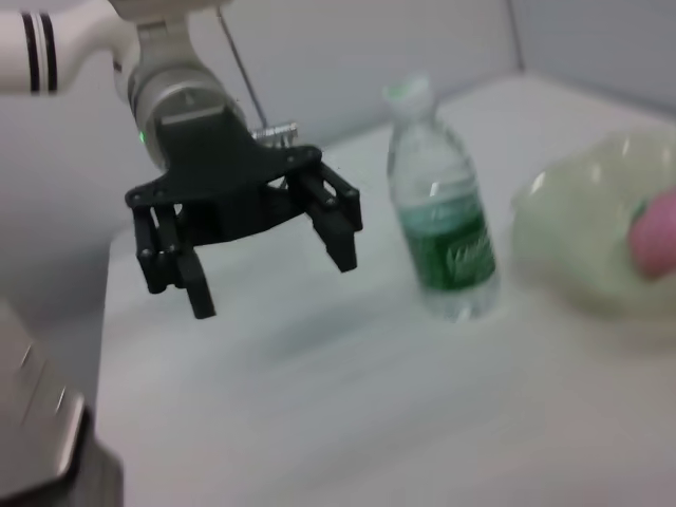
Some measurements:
[INFO] line length the plate seen at x=581, y=248 to the bottle seen at x=443, y=222: 132 mm.
[INFO] true length of the bottle: 177 mm.
[INFO] closest between the bottle and the plate: The bottle.
[INFO] the bottle grip opening: 58 mm.
